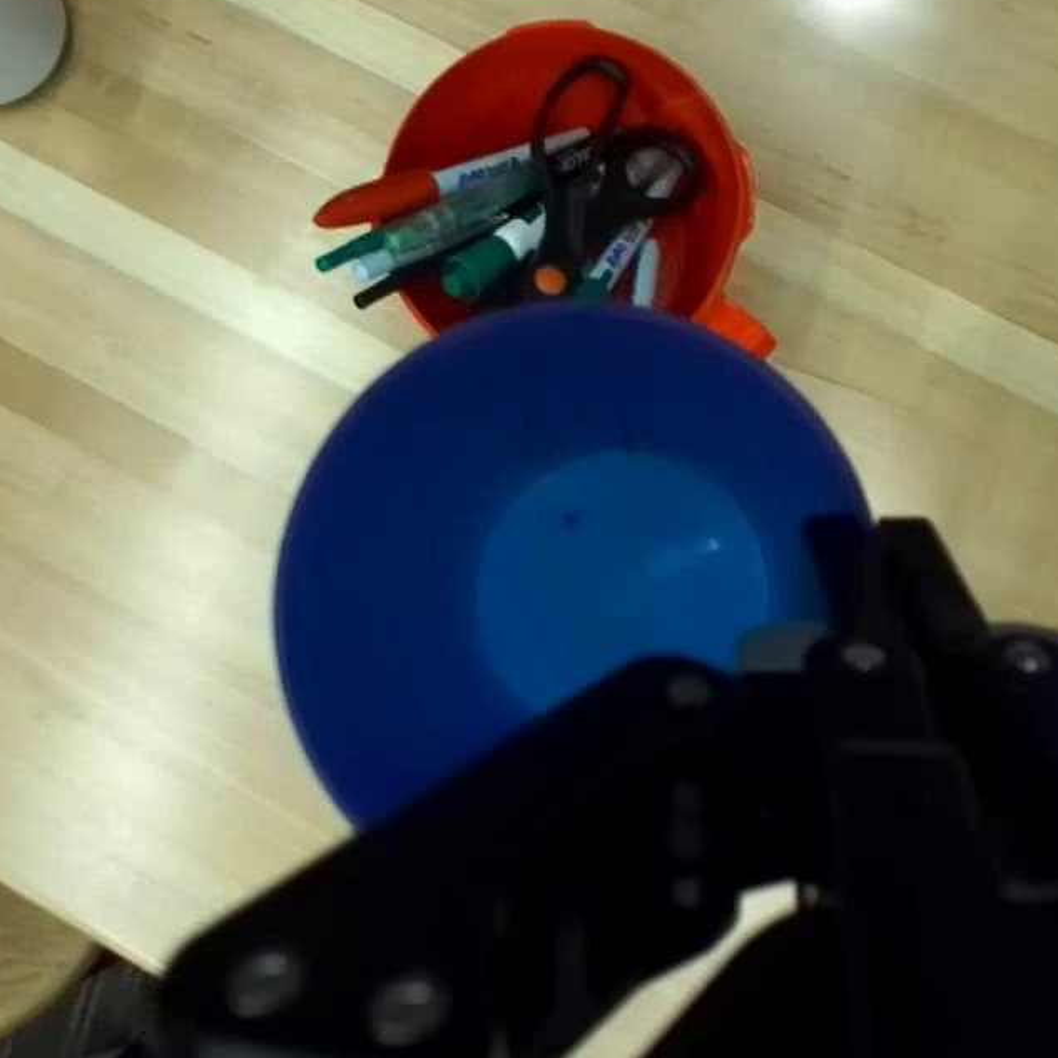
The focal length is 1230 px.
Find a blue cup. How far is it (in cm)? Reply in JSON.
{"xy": [567, 483], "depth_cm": 19.9}
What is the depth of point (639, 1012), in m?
0.113
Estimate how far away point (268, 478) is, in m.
0.543
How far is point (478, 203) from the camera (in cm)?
46.9
